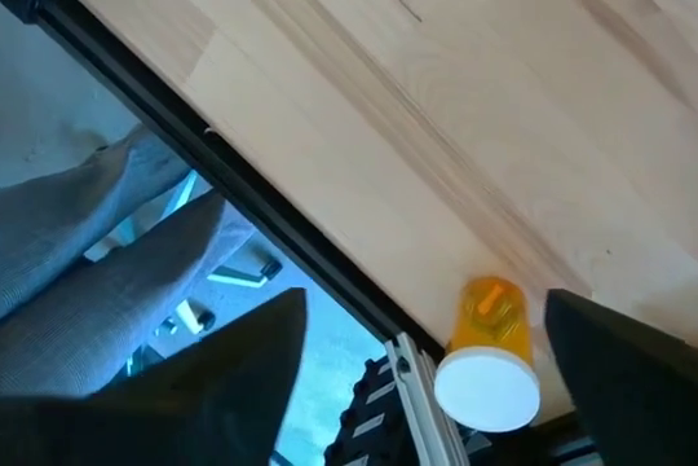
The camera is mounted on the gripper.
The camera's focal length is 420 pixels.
Q1. How wide must the gripper open to fit around the white cap at (x=494, y=352) in millimeters? Just the number.
A1. 43

Q2. Distance of the white cap at (x=494, y=352) from the lens in millimeters? Just the number.
A2. 171

